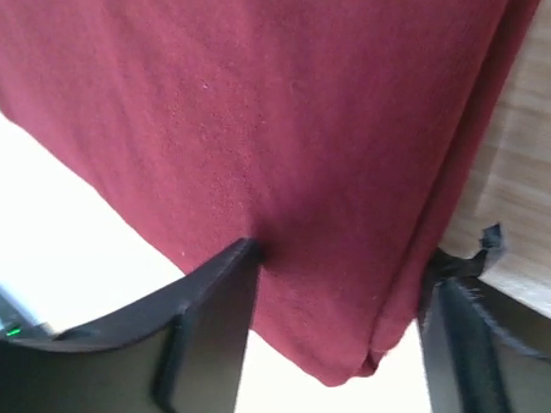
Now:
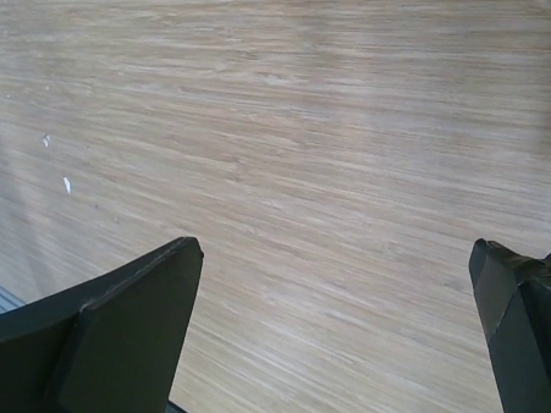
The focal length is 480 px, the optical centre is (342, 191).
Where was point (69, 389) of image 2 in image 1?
on the gripper
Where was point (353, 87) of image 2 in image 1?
hidden
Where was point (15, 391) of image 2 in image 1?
on the gripper
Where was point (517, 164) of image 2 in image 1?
hidden
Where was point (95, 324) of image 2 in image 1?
on the gripper
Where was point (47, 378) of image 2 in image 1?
on the gripper
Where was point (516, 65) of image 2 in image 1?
out of view
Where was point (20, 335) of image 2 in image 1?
on the gripper
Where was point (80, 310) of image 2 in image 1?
on the gripper
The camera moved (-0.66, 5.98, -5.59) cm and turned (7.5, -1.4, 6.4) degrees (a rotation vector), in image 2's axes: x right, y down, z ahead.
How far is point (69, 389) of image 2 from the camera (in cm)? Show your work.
Match in image 1: it moves with the camera, so can't triangulate
Depth ≈ 8.0 cm
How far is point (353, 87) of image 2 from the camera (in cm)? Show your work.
Match in image 1: hidden, so can't triangulate
Depth ≈ 21.7 cm
